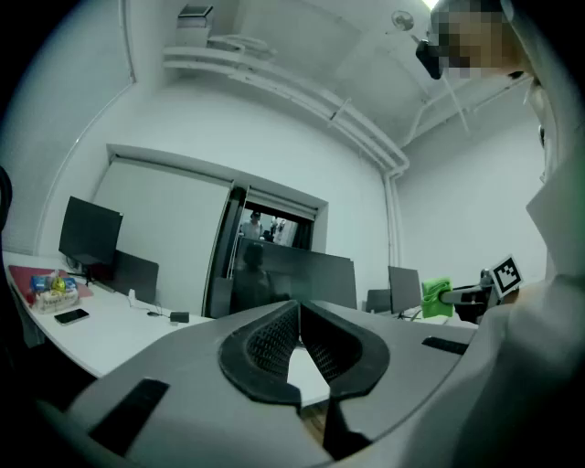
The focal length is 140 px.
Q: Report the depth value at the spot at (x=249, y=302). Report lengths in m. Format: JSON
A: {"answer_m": 0.447}
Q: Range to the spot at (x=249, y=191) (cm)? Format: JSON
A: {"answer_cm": 114.5}
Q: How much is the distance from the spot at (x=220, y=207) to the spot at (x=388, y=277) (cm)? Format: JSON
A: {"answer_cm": 196.7}
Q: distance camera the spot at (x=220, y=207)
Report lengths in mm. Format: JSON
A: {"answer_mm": 999}
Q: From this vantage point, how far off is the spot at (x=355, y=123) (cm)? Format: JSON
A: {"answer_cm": 152.2}
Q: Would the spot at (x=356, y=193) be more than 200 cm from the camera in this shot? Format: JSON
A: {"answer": false}
